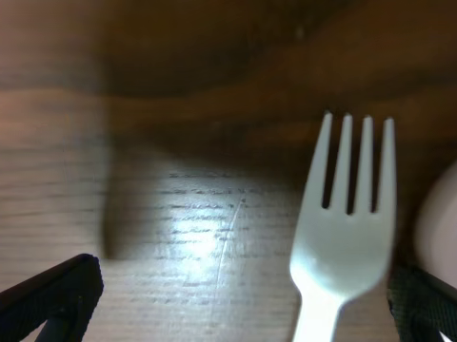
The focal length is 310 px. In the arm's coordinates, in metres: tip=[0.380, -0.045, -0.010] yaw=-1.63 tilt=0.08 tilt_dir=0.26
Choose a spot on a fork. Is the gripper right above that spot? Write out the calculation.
Fork: pixel (342, 247)
Going straight down, the gripper lands at: (242, 269)
Offset right in the picture ≈ 0.028 m
Offset up in the picture ≈ 0.017 m
Picture right, in the arm's axes = (cos(yaw), sin(yaw)) = (cos(-1.63), sin(-1.63)) = (-0.059, -0.998)
Picture up, in the arm's axes = (-sin(yaw), cos(yaw)) = (0.998, -0.059)
Move = offset right × picture right + offset up × picture up = 0.028 × (-0.059, -0.998) + 0.017 × (0.998, -0.059) = (0.015, -0.029) m
Goal = tip + move = (0.380, -0.045) + (0.015, -0.029) = (0.395, -0.074) m
Length of the move = √(0.015² + (-0.029)²) = 0.033 m
Lined up (within 0.02 m)? 0.033 ≥ 0.02, so no
